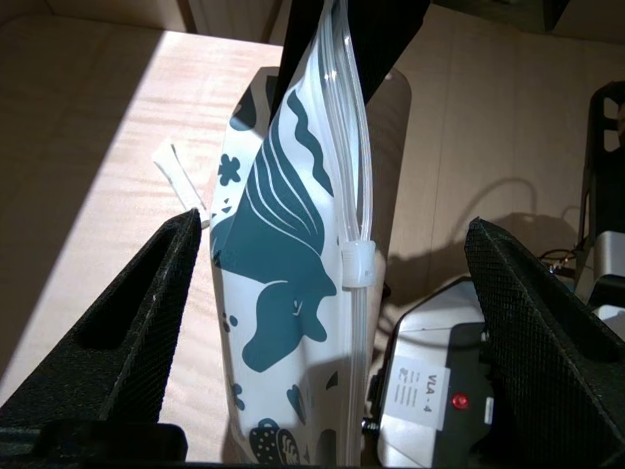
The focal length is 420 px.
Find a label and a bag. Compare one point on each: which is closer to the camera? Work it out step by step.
Label: pixel (419, 380), depth: about 73.1 cm
Bag: pixel (291, 248), depth: about 13.2 cm
Compare the depths: 13.2 < 73.1
Closer to the camera: bag
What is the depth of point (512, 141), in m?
1.198
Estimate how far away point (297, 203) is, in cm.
12.5
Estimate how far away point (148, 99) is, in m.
0.334
